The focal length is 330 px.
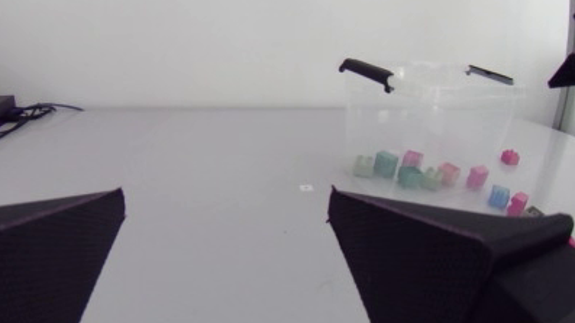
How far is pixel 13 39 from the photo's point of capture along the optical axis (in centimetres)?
58.0

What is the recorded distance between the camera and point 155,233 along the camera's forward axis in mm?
353

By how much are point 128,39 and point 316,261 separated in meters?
0.646

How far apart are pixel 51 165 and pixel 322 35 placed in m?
0.662

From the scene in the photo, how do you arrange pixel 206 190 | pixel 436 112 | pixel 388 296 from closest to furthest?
pixel 388 296 → pixel 436 112 → pixel 206 190

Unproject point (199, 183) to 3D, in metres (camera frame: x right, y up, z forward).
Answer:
(-0.128, -0.033, 0.469)

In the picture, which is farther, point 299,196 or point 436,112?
point 299,196

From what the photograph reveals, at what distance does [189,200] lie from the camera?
42.4cm

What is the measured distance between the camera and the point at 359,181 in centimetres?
50.8

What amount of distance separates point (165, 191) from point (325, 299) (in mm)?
264

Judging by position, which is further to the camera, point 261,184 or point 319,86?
point 319,86

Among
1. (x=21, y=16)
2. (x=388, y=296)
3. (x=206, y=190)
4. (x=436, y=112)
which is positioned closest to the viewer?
(x=388, y=296)

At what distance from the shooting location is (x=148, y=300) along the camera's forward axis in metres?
0.267

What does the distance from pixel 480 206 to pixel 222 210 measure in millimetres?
385

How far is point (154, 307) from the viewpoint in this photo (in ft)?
0.854

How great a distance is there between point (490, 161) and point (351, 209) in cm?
48.5

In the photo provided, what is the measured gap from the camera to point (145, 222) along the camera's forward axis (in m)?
0.371

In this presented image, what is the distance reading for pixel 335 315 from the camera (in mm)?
278

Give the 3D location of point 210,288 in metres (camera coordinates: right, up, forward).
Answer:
(-0.068, -0.125, 0.294)

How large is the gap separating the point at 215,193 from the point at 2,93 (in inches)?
28.52

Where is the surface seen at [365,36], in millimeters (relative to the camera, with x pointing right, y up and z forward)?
(211, 310, 788)

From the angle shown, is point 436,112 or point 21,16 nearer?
point 436,112

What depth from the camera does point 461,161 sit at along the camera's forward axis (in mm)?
438
